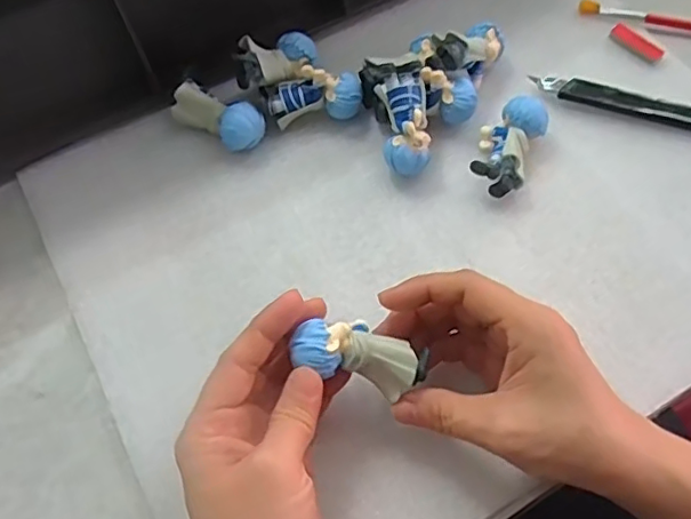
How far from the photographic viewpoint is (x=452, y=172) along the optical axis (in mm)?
390

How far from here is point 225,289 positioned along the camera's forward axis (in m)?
0.364

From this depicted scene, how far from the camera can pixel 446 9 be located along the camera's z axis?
1.493ft

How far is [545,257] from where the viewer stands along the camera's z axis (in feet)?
1.179

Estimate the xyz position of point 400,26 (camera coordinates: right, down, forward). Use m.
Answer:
(0.039, -0.166, 0.459)

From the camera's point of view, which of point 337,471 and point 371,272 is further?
point 371,272

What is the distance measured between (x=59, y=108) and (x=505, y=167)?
0.879ft

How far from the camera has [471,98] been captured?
387 mm

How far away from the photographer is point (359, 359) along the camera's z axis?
29.1 centimetres

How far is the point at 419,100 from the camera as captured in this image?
0.372 m

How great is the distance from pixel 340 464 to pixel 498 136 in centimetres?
21.0

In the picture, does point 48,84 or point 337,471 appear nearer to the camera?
point 337,471

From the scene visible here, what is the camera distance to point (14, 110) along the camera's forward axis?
1.250ft

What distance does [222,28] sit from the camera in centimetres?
42.1

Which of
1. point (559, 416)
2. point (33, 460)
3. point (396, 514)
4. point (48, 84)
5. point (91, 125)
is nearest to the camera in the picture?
point (559, 416)

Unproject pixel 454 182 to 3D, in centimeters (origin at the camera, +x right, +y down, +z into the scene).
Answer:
(6.6, -4.6, 38.6)

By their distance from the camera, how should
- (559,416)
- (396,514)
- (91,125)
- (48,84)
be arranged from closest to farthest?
(559,416) < (396,514) < (48,84) < (91,125)

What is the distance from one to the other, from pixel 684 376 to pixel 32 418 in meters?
0.335

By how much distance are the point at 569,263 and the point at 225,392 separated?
201mm

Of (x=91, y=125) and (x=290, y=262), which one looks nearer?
(x=290, y=262)

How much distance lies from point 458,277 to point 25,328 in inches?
9.58

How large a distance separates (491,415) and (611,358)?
98 millimetres

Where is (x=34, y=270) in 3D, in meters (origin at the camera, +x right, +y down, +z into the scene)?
(-0.178, 0.006, 0.380)
